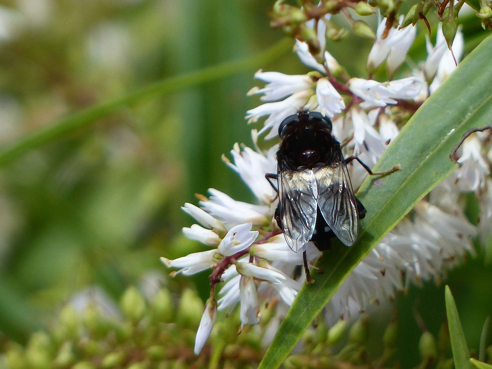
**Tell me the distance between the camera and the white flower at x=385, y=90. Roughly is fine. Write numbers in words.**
Sixty-nine millimetres.

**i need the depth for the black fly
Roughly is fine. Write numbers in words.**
Seventy-two millimetres.

